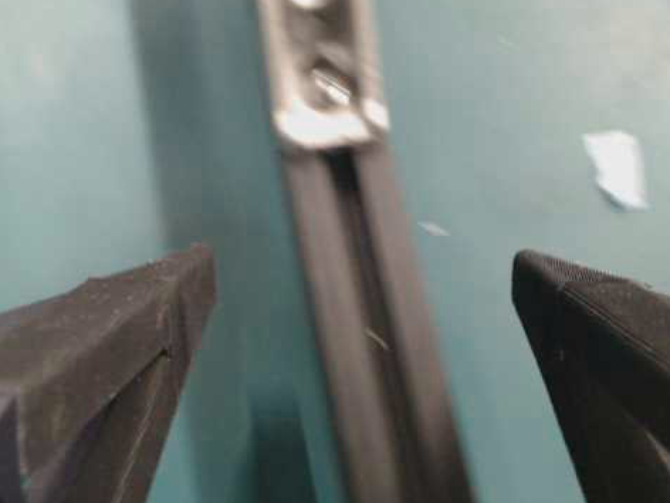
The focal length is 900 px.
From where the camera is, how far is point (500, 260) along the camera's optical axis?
0.652 feet

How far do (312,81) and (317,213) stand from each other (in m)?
0.03

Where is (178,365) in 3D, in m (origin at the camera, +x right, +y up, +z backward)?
(-0.026, -0.019, -0.149)

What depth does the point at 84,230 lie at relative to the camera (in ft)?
0.64

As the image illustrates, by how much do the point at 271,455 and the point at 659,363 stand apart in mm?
97

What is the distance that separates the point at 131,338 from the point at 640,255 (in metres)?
0.12

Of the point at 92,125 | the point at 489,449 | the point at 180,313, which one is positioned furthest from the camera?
the point at 92,125

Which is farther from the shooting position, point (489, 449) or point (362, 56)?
point (489, 449)

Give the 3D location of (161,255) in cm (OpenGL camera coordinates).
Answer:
(-3.7, -0.1, -19.4)

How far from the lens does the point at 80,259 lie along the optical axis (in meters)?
0.19

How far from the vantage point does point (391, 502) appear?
5.65 inches

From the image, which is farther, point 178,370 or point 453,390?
point 453,390

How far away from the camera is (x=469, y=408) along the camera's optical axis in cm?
18.6

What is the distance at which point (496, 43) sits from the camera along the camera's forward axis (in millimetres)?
219

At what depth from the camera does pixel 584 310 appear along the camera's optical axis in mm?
125

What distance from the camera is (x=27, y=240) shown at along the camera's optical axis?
0.635ft

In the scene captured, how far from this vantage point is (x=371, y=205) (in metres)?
0.16

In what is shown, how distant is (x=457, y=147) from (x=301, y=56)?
5.6cm

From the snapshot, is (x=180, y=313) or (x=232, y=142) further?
(x=232, y=142)

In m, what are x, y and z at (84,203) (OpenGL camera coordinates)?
(-0.055, 0.010, -0.197)

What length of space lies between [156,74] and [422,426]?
10.9 cm

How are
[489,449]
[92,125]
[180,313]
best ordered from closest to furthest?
[180,313] < [489,449] < [92,125]
